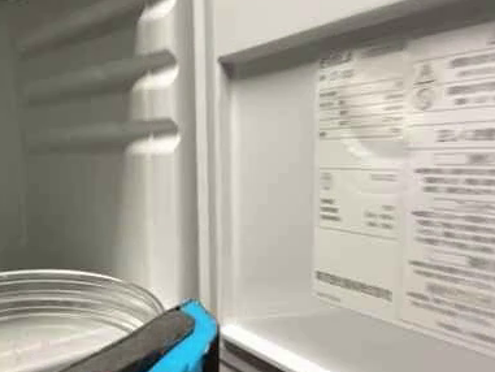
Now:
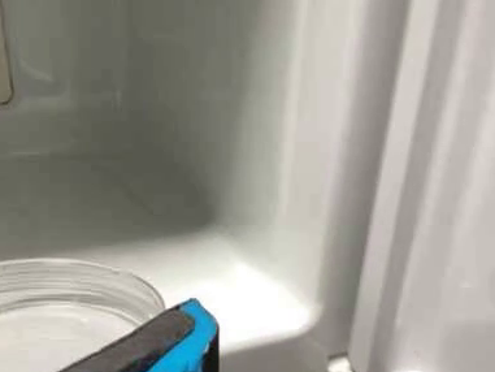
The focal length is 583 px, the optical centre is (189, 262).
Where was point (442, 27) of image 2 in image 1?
[211, 171]
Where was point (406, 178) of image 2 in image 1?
[210, 241]
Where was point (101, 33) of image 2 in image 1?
[10, 192]
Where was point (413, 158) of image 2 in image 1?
[211, 230]
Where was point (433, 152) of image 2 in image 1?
[218, 225]
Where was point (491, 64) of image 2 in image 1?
[231, 183]
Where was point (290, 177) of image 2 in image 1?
[154, 256]
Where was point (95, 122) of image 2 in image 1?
[6, 254]
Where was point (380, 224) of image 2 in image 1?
[203, 269]
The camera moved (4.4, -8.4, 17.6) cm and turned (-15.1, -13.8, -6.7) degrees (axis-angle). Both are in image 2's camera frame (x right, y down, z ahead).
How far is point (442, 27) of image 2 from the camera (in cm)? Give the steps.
Same point in image 1: (211, 171)
Lens distortion: small
Corrected for the turn = (211, 171) rotated by (15.1, 13.8, 6.7) degrees = (386, 7)
Shift in x = 386 - 442 = -56 px
Pixels from centre = 386 - 189 = 197 px
Depth = (focal length * move right - pixels from centre * move ahead) / shift = (583 * 4.4 - 197 * 17.6) / (-56) = (2565.2 - 3467.2) / (-56) = -902 / (-56) = 16.1 cm
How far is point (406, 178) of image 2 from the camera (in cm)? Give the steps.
Same point in image 1: (210, 241)
Lens distortion: small
Corrected for the turn = (210, 241) rotated by (15.1, 13.8, 6.7) degrees = (372, 89)
Shift in y = 89 - 178 = -89 px
Pixels from centre = 89 - 262 = -173 px
Depth = (focal length * move down - pixels from centre * move ahead) / shift = (583 * (-8.4) - (-173) * 17.6) / (-89) = (-4897.2 - (-3044.8)) / (-89) = -1852.4 / (-89) = 20.8 cm
